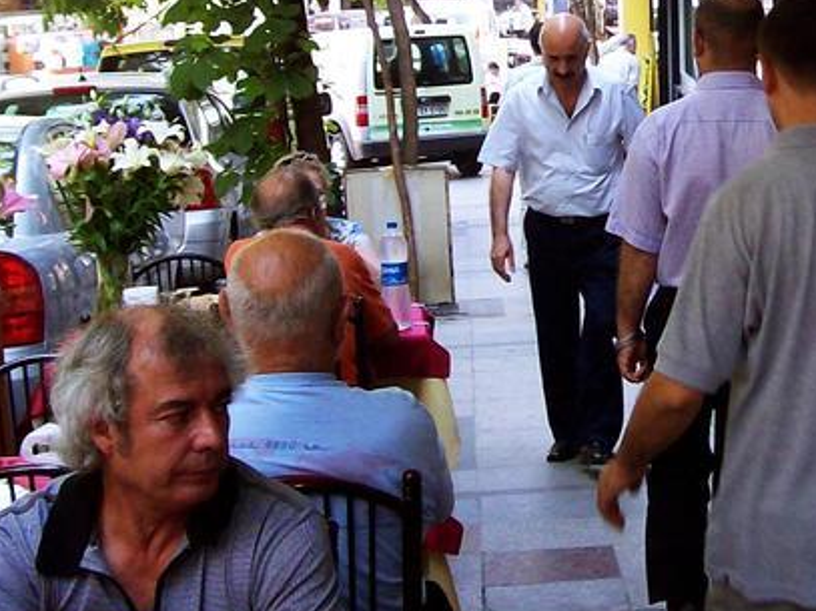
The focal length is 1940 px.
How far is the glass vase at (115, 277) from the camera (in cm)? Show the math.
Edges: (112, 253), (115, 308)
Physical span ≈ 20.0 cm
Span in the image = √((115 - 112)² + (308 - 253)²) = 55 px
Distance = focal length · physical span / span in the image = 1940 · 20.0 / 55 = 705.5 cm
